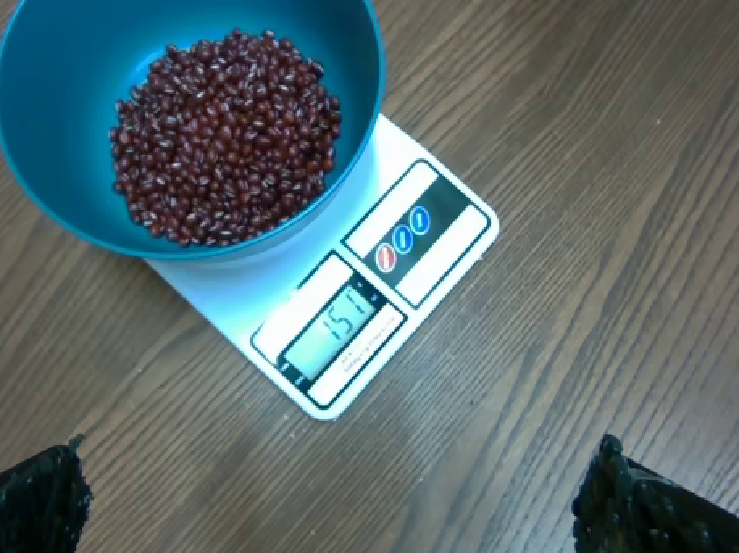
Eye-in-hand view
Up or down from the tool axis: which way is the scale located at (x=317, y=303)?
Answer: It's down.
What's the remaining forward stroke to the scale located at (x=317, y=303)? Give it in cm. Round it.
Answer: About 18cm along the axis.
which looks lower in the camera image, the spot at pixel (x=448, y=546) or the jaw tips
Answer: The spot at pixel (x=448, y=546) is lower in the camera image.
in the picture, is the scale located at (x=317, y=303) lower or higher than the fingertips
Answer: The scale located at (x=317, y=303) is higher in the picture.
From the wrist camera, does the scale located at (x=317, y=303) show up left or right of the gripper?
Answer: Left, as far as I can tell.
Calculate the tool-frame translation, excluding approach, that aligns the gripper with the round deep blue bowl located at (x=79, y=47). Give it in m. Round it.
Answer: It's 0.13m to the left and 0.07m up.
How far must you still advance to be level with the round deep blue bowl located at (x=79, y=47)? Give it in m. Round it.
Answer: 0.21m more.
